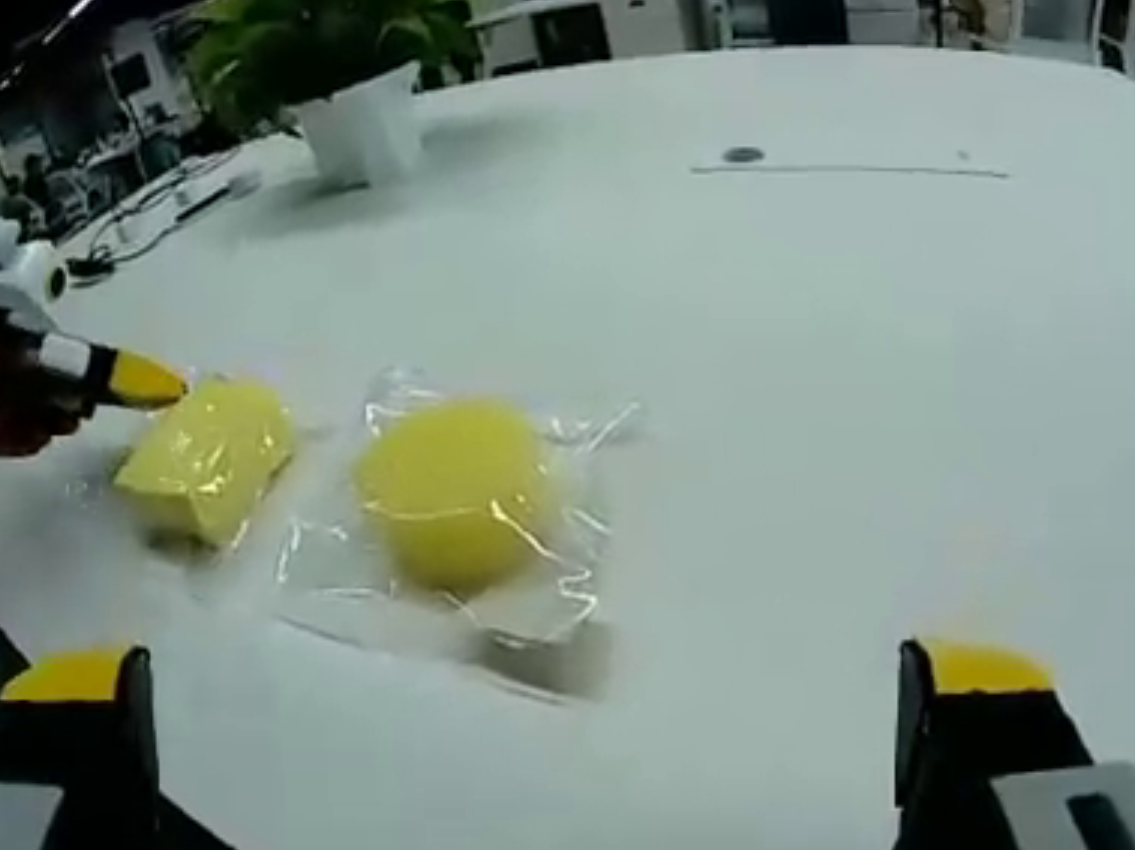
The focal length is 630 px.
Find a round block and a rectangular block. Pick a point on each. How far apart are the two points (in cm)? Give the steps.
Round block: at (457, 491), depth: about 23.7 cm
Rectangular block: at (208, 458), depth: about 29.8 cm
Difference in the image plane: about 13.8 cm
Depth difference = 29.8 - 23.7 = 6.1 cm
Distance = sqrt(difference in the image plane^2 + depth difference^2) = sqrt(13.8^2 + 6.1^2) = 15.1 cm
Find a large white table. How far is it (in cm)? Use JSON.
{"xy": [1001, 418], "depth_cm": 23.3}
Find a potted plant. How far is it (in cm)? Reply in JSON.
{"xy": [334, 43], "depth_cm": 61.9}
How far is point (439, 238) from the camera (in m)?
0.561
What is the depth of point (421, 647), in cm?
22.7
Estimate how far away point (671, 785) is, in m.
0.161
